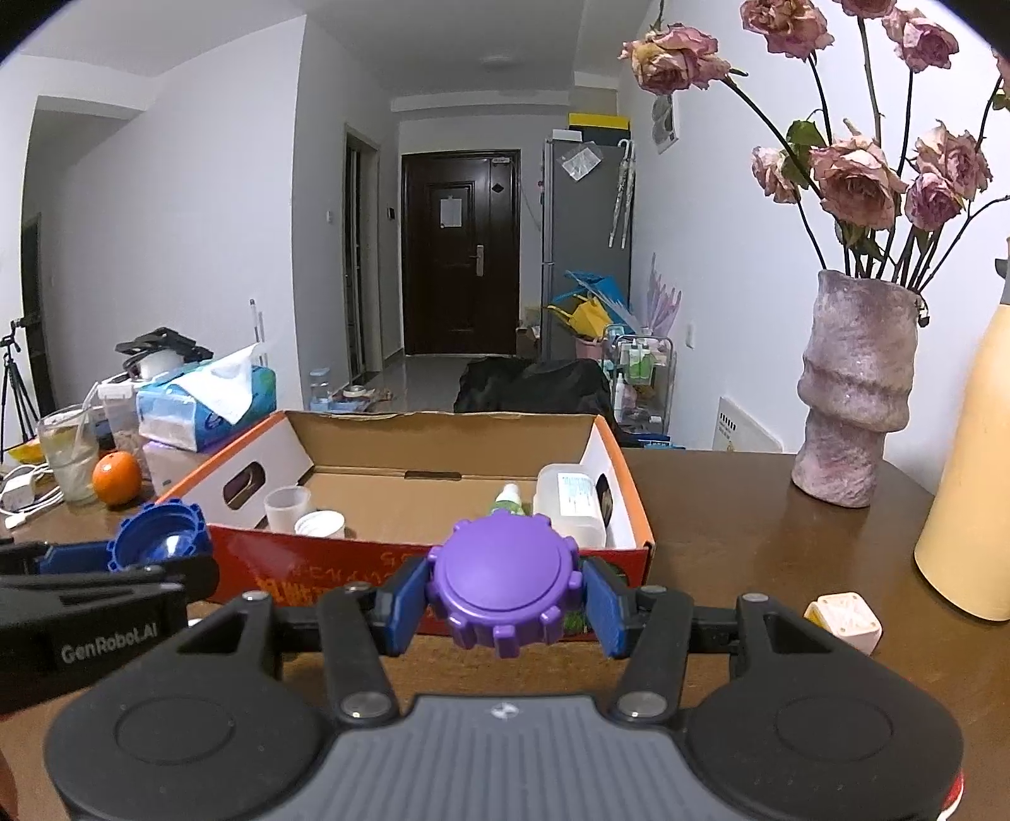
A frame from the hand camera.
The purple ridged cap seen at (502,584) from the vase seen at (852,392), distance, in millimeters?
427 mm

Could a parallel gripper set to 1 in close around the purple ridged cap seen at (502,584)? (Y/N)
N

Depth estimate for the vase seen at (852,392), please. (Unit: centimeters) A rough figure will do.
37 cm

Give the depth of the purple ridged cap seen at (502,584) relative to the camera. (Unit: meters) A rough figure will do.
0.13 m

